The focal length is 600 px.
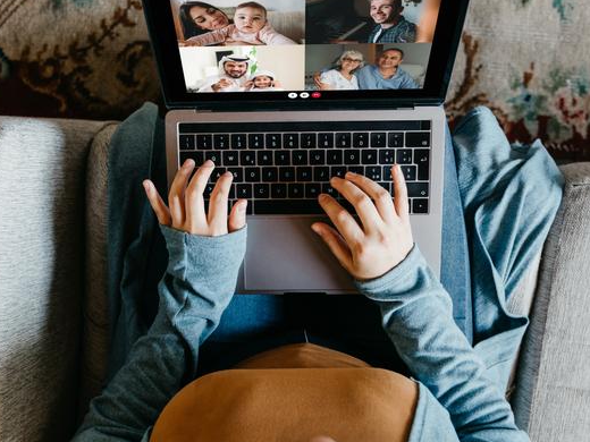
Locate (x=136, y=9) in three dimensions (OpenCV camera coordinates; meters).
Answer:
(-0.32, -0.43, 1.22)

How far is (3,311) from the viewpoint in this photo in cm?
90

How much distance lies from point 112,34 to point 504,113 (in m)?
0.82

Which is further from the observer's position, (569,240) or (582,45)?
(582,45)

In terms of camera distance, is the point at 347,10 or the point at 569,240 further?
the point at 569,240

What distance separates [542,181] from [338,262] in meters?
0.35

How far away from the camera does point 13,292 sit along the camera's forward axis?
0.91 meters

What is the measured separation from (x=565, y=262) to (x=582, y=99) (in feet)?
1.43

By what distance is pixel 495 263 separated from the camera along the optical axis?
37.5 inches

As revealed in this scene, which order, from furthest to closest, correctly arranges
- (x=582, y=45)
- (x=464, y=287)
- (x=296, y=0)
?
(x=582, y=45) > (x=464, y=287) > (x=296, y=0)

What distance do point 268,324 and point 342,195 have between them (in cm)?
25

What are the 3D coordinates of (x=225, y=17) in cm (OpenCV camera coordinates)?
(-9, -27, 80)

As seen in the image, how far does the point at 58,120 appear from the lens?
1.02m

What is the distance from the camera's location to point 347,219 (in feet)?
2.69

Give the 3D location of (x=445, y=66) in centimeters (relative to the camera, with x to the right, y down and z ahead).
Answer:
(21, -22, 84)

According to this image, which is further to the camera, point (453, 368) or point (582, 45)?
point (582, 45)

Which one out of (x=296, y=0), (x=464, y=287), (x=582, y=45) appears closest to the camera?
(x=296, y=0)

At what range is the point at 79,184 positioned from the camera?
1.01 m

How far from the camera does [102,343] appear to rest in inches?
41.6

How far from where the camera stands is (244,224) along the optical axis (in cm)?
86

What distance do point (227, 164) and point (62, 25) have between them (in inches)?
23.9

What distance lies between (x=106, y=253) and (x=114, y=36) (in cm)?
49

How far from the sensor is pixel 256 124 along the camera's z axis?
0.88 metres
